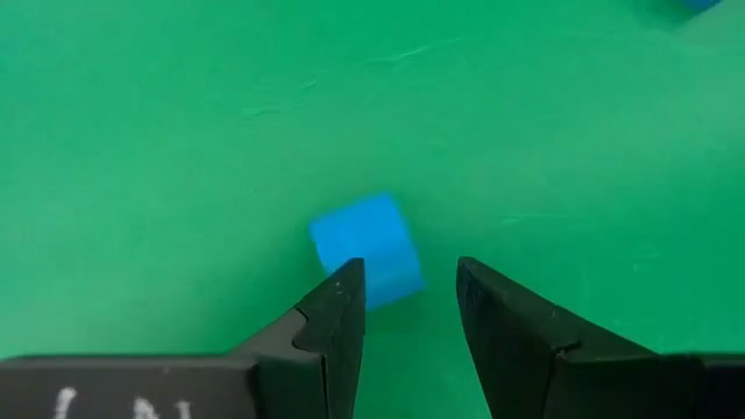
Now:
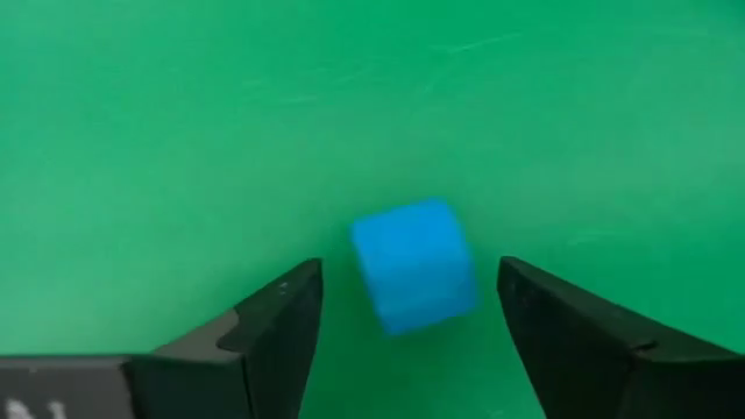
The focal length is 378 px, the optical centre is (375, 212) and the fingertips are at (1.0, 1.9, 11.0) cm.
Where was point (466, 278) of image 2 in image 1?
[412, 262]
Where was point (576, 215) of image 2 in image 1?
[504, 200]
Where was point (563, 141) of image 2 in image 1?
[492, 136]
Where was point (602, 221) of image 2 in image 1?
[526, 204]
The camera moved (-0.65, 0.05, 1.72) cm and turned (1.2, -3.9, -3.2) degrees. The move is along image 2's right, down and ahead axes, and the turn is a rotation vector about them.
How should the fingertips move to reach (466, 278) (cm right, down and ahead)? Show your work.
In image 1: (412, 262)
Lens distortion: small
Without the rotation = (412, 262) rotated by (-1.2, 3.9, 3.2) degrees = (435, 273)
Shift in x = 435 − 466 = -31 px
Pixels from centre = 435 − 375 = 60 px
Depth = (focal length × move right − pixels from centre × move ahead) ÷ shift = (378 × (-0.65) − 60 × 1.72) ÷ (-31) = (-245.7 − 103.2) ÷ (-31) = -348.9 ÷ (-31) = 11.3 cm
Right of the camera = (x − centre x) × depth ÷ focal length = (466 − 375) × 11.3 ÷ 378 = 2.7 cm
Down from the camera = (y − centre y) × depth ÷ focal length = (278 − 212) × 11.3 ÷ 378 = 2.0 cm
From the fingertips = (right, down, depth) − fingertips = (2.7, 2.0, 11.3) − (1.0, 1.9, 11.0) = (1.7, 0.1, 0.3) cm
If I closed now, would that point be between the fingertips? yes
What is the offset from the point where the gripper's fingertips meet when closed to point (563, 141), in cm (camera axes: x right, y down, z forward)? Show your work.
In image 1: (492, 136)
Lens distortion: small
Without the rotation = (492, 136) rotated by (-1.2, 3.9, 3.2) degrees = (524, 150)
Shift in x = 524 − 563 = -39 px
Pixels from centre = 524 − 375 = 149 px
Depth = (focal length × move right − pixels from centre × move ahead) ÷ shift = (378 × (-0.65) − 149 × 1.72) ÷ (-39) = (-245.7 − 256.28) ÷ (-39) = -501.98 ÷ (-39) = 12.9 cm
Right of the camera = (x − centre x) × depth ÷ focal length = (563 − 375) × 12.9 ÷ 378 = 6.4 cm
Down from the camera = (y − centre y) × depth ÷ focal length = (141 − 212) × 12.9 ÷ 378 = -2.4 cm
From the fingertips = (right, down, depth) − fingertips = (6.4, -2.4, 12.9) − (1.0, 1.9, 11.0) = (5.4, -4.3, 1.9) cm
If I closed now, would that point be between the fingertips? no
